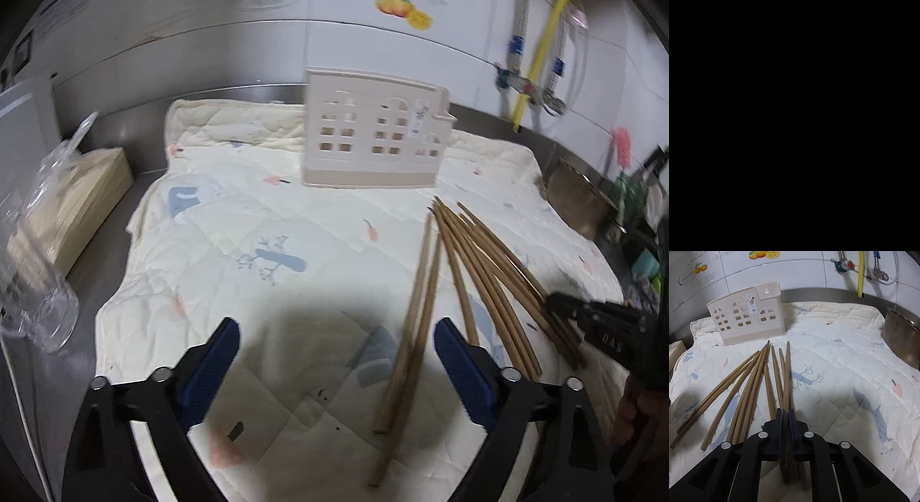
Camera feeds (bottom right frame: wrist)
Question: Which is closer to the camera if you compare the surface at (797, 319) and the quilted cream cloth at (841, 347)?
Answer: The quilted cream cloth at (841, 347).

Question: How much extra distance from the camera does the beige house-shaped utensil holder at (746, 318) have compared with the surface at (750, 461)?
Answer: Around 202 mm.

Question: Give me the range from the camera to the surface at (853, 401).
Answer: Around 145 mm.

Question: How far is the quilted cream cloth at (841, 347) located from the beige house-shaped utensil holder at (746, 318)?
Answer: Around 229 mm.

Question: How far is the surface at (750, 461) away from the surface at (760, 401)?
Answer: Around 115 mm.

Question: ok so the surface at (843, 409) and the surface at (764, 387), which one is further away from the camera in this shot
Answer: The surface at (764, 387).

